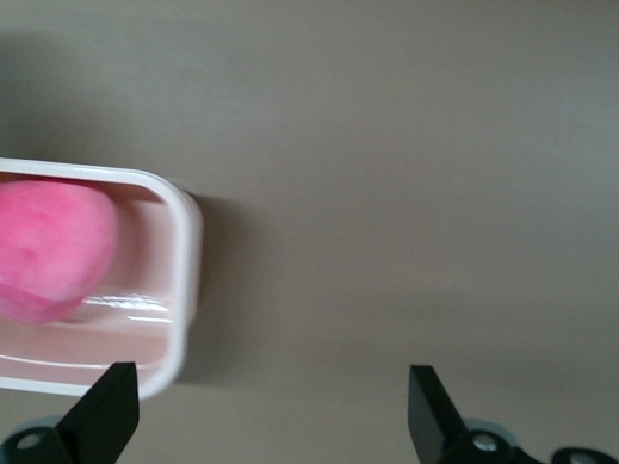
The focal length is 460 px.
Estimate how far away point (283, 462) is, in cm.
61.8
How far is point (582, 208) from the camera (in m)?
0.575
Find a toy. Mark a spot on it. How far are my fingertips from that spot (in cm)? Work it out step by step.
Where the fingertips would meet: pixel (279, 377), depth ≈ 16.4 cm
Toy: pixel (31, 249), depth ≈ 47.5 cm
Ahead = object depth - fingertip depth = 47.5 - 16.4 = 31.1 cm
Right of the fingertips ≈ -27.7 cm
Down from the fingertips ≈ -1.8 cm
Distance = √(ahead² + right² + down²) = √(31.1² + (-27.7)² + (-1.8)²) = 41.7 cm
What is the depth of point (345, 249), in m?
0.592
